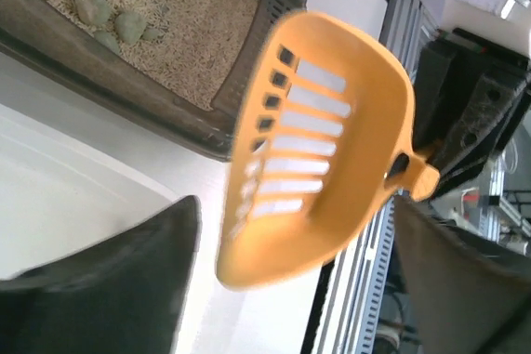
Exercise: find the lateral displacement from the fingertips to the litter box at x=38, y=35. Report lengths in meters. That's 0.177 m to the left.
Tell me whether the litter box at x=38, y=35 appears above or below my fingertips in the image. The litter box at x=38, y=35 appears above the fingertips in the image.
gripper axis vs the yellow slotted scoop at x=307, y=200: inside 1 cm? no
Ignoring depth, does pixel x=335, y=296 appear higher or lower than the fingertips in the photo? In the photo, pixel x=335, y=296 appears lower than the fingertips.
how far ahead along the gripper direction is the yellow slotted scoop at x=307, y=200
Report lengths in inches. I'd say 0.8 in.
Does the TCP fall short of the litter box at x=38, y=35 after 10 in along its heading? no
